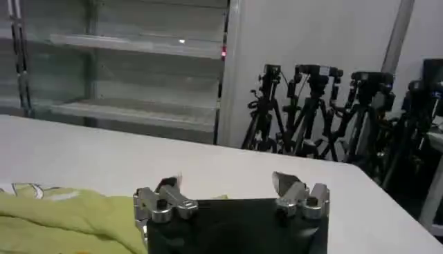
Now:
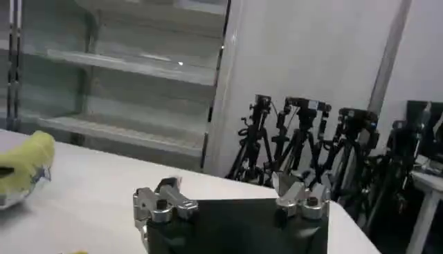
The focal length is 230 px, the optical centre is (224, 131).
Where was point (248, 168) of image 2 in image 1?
[260, 139]
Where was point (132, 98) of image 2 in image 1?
[139, 78]
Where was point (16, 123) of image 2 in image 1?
[30, 112]
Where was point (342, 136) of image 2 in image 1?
[356, 101]
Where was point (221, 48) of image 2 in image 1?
[227, 18]
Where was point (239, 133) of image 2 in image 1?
[250, 106]
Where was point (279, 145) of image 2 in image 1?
[291, 115]
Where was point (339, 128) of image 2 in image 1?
[352, 93]
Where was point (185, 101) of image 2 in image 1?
[193, 78]
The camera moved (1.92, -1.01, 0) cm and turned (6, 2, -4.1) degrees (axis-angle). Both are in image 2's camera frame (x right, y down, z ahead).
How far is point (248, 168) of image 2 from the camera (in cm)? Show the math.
Same point in image 1: (260, 139)
Lens distortion: small
Without the rotation = (260, 139) rotated by (-6, -2, 4.1) degrees = (251, 165)
Shift in x = 251 − 248 = 3 px, too small to triangulate
Depth ≈ 120.8 cm
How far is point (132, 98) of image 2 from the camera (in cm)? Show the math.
Same point in image 1: (139, 78)
Lens distortion: small
Without the rotation = (139, 78) rotated by (-6, -2, 4.1) degrees = (135, 96)
Shift in x = 135 − 132 = 3 px, too small to triangulate
Depth ≈ 153.6 cm
